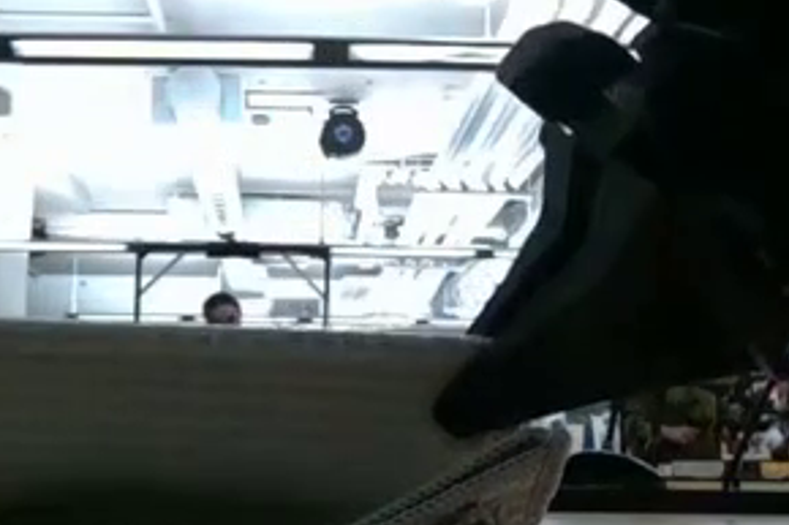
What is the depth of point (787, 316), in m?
0.19
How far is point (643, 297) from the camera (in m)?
0.21
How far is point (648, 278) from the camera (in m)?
0.20
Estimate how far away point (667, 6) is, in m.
0.19
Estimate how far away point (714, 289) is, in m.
0.20
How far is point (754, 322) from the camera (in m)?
0.19
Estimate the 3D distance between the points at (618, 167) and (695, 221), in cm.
2.7
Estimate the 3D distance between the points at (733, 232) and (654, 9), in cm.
6.3
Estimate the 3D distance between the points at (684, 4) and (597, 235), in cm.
5.8
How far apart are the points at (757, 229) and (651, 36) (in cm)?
6.5
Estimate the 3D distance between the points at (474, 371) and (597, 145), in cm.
6.5
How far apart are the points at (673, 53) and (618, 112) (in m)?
0.02
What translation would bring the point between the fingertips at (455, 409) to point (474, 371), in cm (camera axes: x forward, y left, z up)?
-0.8, -0.3, 1.0
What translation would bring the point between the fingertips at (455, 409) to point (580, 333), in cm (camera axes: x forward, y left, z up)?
-2.4, -2.5, 1.9
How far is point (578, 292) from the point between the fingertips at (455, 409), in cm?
4.6
